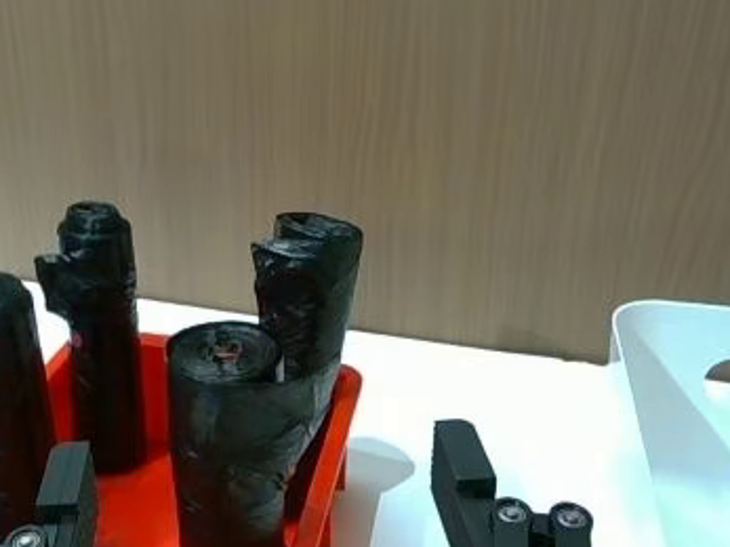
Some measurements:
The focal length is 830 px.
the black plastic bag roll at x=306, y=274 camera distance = 41.1 centimeters
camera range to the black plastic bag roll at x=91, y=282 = 44.1 centimeters
